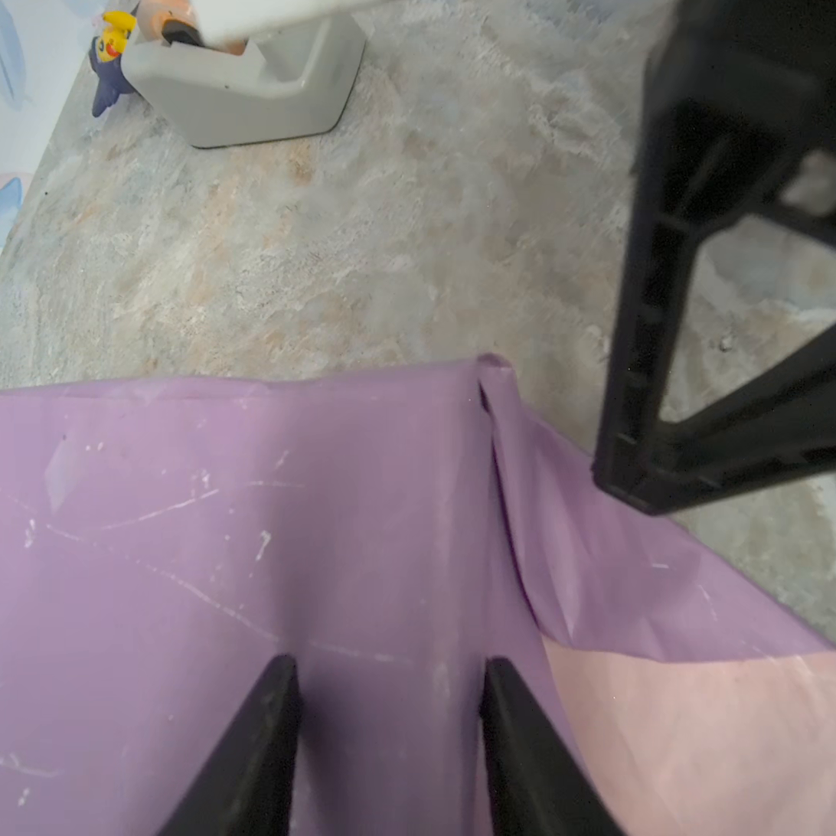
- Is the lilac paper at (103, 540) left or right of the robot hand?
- left
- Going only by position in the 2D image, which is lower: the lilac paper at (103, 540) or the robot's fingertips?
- the robot's fingertips
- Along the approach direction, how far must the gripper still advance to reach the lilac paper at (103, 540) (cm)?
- 3.8 centimetres
